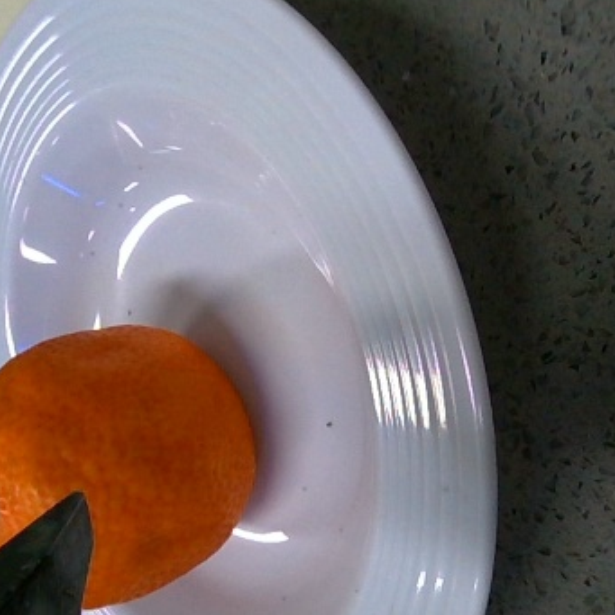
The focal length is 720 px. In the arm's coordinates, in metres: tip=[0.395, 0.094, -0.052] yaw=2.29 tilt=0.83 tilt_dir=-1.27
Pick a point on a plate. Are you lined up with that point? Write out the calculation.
Plate: pixel (430, 361)
Spot straight below the gripper: (488, 456)
Error right in the picture: about -0.013 m
Error up in the picture: about 0.014 m
Picture right, in the arm's axes = (cos(yaw), sin(yaw)) = (cos(2.29), sin(2.29)) = (-0.659, 0.752)
Picture up, in the arm's axes = (-sin(yaw), cos(yaw)) = (-0.752, -0.659)
Move = error right * picture right + error up * picture up = -0.013 * (-0.659, 0.752) + 0.014 * (-0.752, -0.659) = (-0.002, -0.019) m
Target = tip + move = (0.395, 0.094) + (-0.002, -0.019) = (0.393, 0.075) m
Distance to move = sqrt((-0.002)^2 + (-0.019)^2) = 0.019 m
Lined up (within 0.02 m)? 0.019 < 0.02, so yes
